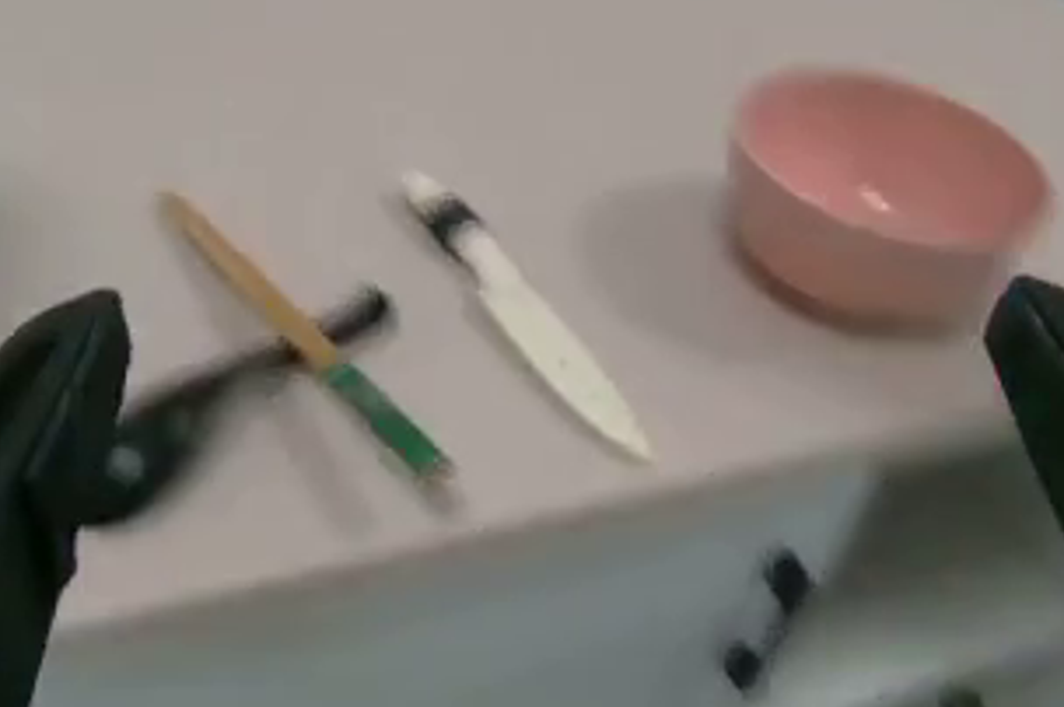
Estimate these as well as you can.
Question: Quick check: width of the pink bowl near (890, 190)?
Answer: ~126 mm.

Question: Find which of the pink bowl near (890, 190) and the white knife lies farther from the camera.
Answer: The pink bowl.

